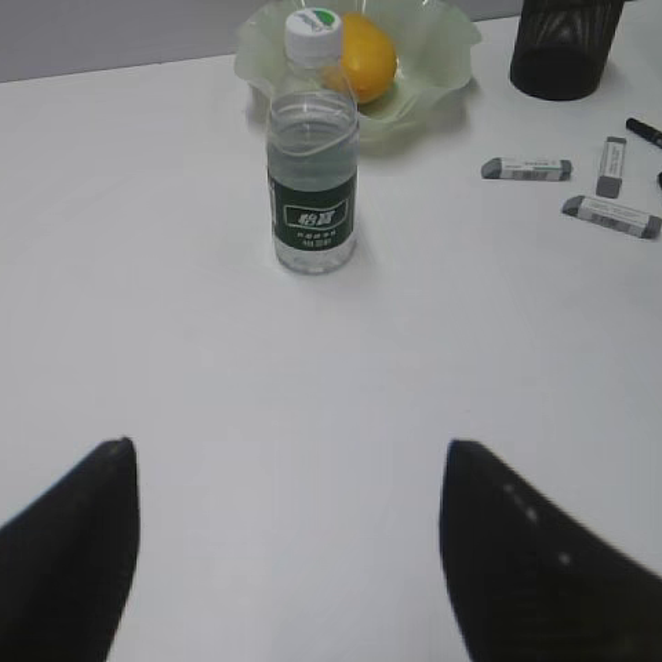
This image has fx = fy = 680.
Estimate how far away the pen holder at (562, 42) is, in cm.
55.7
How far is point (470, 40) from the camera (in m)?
0.57
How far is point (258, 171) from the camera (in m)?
0.56
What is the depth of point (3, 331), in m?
0.46
